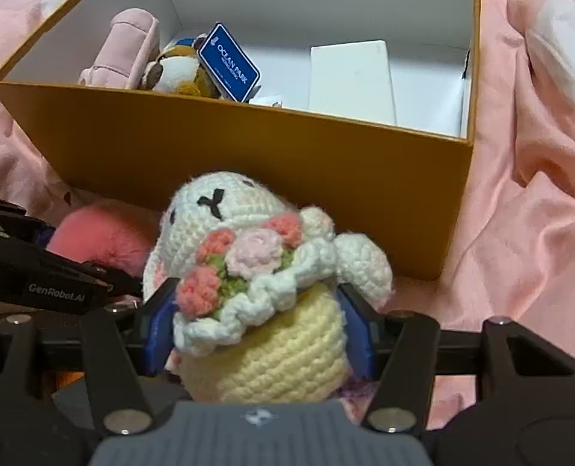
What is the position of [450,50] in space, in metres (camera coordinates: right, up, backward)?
(0.137, 0.148, -0.333)

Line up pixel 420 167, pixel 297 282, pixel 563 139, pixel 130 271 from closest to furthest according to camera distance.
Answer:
pixel 297 282
pixel 420 167
pixel 563 139
pixel 130 271

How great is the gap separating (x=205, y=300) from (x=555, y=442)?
3.43 inches

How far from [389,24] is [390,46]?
0.061 ft

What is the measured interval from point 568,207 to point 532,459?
208 mm

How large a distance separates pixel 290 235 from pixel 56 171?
0.860 ft

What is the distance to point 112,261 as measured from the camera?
0.828ft

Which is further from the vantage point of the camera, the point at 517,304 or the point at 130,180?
the point at 130,180

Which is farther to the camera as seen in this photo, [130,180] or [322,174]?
[130,180]

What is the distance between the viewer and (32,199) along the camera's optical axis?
314mm

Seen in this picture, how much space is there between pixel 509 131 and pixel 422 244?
0.444 ft

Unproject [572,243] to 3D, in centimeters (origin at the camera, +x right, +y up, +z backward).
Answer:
(14.4, -0.9, -19.5)

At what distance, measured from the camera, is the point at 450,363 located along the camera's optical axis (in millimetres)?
89

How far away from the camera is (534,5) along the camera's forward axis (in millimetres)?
281

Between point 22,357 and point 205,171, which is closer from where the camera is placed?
point 22,357

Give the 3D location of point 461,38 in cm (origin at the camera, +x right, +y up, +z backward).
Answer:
(14.5, 15.4, -32.2)

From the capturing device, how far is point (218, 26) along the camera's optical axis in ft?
0.999

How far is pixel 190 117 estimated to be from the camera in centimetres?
19.3

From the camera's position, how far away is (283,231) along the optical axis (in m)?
0.128

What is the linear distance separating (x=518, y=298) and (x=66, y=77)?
0.340 meters

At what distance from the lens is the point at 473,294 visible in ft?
0.713

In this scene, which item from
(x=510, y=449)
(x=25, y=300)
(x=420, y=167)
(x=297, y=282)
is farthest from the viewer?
(x=25, y=300)

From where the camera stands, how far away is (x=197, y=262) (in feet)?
0.410
